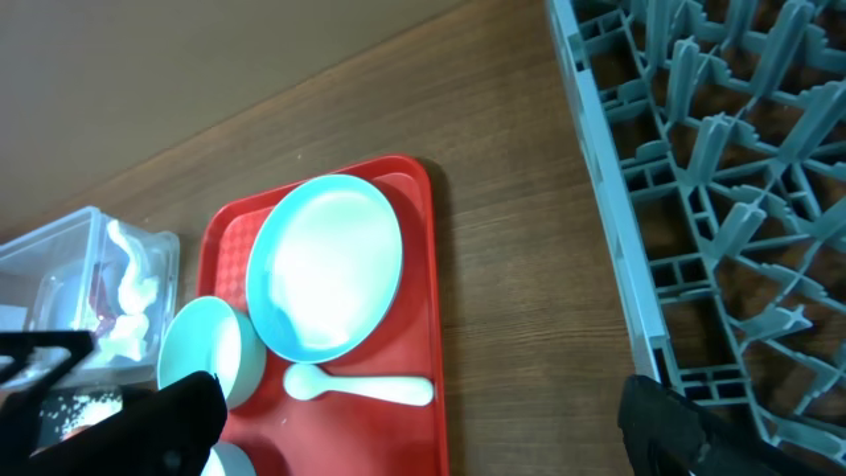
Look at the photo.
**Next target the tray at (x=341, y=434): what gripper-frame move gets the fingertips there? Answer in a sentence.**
To bring the fingertips to the tray at (x=341, y=434), the gripper must move 6.8 cm left, 24.0 cm down and 19.5 cm forward.

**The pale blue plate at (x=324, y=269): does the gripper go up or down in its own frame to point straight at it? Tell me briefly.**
Move down.

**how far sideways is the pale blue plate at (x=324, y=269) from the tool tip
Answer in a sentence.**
Centering the tool tip on the pale blue plate calls for a sideways translation of 9.7 cm left.

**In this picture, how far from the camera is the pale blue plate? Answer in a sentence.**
The range from the camera to the pale blue plate is 43.1 cm.

